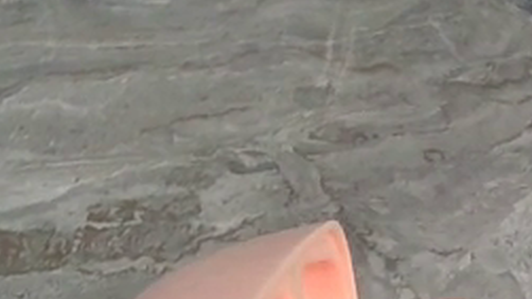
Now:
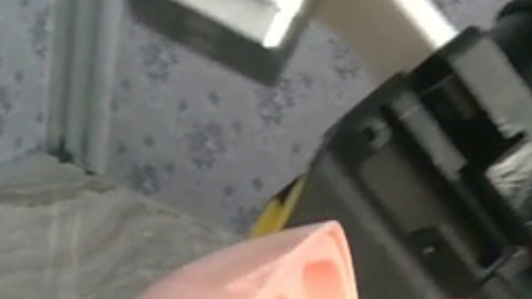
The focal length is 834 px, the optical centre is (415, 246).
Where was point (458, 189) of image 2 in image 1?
moved
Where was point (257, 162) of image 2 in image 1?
out of view
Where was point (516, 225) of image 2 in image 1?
moved
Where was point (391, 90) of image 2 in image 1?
moved
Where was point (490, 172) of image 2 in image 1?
out of view
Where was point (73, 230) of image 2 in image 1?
out of view
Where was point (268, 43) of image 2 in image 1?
moved
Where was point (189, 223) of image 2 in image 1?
out of view
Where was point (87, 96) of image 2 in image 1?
out of view
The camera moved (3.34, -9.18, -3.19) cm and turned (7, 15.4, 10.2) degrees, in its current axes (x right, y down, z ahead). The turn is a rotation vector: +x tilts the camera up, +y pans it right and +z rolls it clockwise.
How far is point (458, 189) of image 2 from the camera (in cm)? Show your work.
Match in image 1: it moved, so can't triangulate
Depth ~ 16.6 cm
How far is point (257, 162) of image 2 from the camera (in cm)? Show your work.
Match in image 1: out of view, so can't triangulate
Depth ~ 76.2 cm
